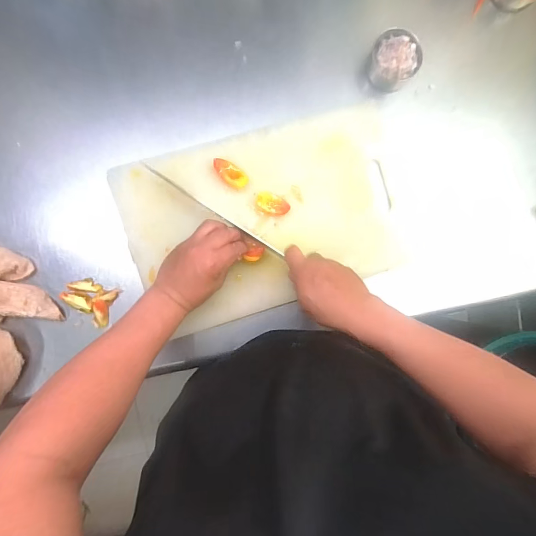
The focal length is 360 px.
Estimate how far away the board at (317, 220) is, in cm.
51.9
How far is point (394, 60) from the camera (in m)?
0.493
